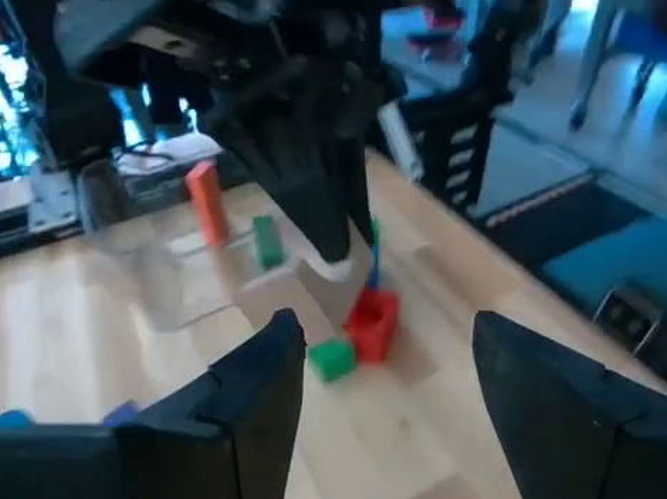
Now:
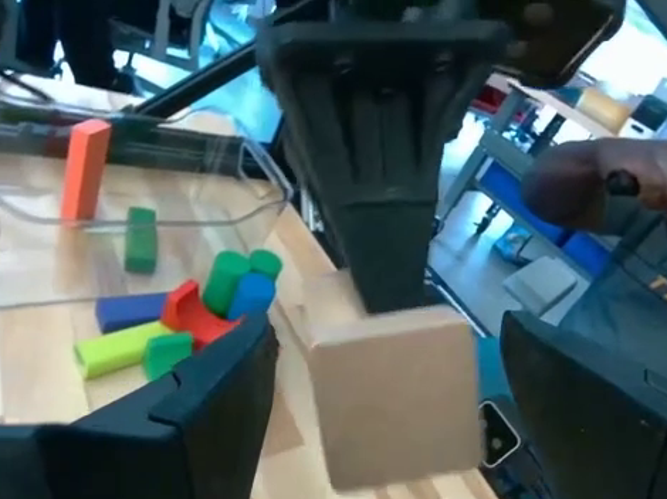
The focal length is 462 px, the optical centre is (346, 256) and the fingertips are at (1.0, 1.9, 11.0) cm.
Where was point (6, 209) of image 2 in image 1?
[165, 255]
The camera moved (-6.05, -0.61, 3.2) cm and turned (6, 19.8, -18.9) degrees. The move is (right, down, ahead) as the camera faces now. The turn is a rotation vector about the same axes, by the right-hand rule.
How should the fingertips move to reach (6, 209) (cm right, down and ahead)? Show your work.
Match in image 1: (165, 255)
Lens distortion: small
Corrected for the turn = (165, 255) rotated by (-6, -19.8, 18.9) degrees = (-50, 206)
Shift in x = -50 - 6 = -56 px
Pixels from centre = -50 - 346 = -396 px
Depth = (focal length * move right - pixels from centre * move ahead) / shift = (462 * (-6.05) - (-396) * 3.2) / (-56) = (-2795.1 - (-1267.2)) / (-56) = -1527.9 / (-56) = 27.3 cm
Right of the camera: about -20.4 cm
Down from the camera: about -2.8 cm
Offset = (right, down, depth) - fingertips = (-20.4, -2.8, 27.3) - (1.0, 1.9, 11.0) = (-21.4, -4.7, 16.3) cm
If I closed now, would that point be between the fingertips? no
